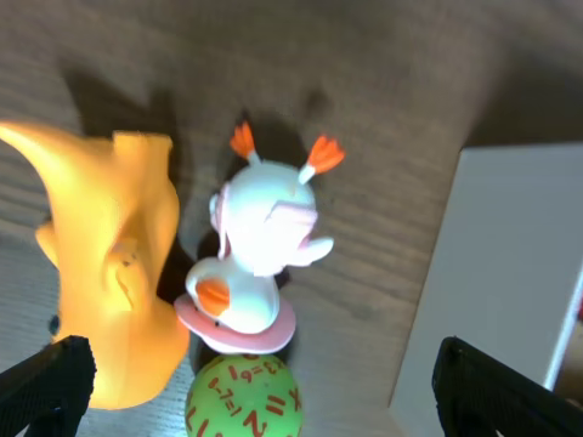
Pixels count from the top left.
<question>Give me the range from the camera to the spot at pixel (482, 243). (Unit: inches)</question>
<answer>Close to 9 inches.</answer>
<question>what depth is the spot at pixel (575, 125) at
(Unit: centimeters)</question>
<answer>Estimated at 28 centimeters.</answer>
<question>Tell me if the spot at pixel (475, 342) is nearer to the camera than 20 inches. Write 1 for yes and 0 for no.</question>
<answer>1</answer>
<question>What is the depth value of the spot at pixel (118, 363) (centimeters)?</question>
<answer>Roughly 18 centimeters from the viewpoint.</answer>
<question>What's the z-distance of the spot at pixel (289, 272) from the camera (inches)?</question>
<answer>Looks like 10 inches.</answer>
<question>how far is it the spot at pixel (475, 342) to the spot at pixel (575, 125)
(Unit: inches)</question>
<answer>~7 inches</answer>
